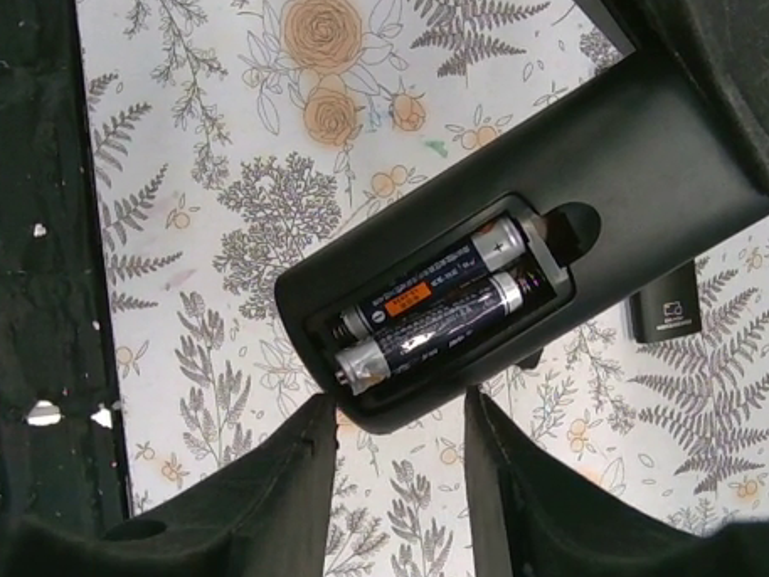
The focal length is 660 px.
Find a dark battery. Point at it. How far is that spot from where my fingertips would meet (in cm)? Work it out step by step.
Where the fingertips would meet: at (400, 405), depth ≈ 14.9 cm
Dark battery: at (493, 246), depth ≈ 13.8 cm
Ahead = object depth - fingertip depth = 13.8 - 14.9 = -1.1 cm
Right of the fingertips ≈ 2.0 cm
Down from the fingertips ≈ -3.5 cm
Total distance = √(ahead² + right² + down²) = √((-1.1)² + 2.0² + (-3.5)²) = 4.2 cm
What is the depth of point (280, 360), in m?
0.342
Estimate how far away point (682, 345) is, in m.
0.383
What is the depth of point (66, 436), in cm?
32.9
